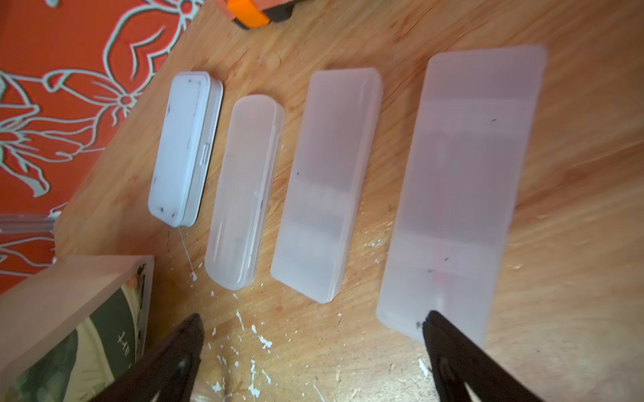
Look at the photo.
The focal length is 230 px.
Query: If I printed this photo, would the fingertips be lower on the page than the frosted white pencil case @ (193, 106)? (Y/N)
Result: Y
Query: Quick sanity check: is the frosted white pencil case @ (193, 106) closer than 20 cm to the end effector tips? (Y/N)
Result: N
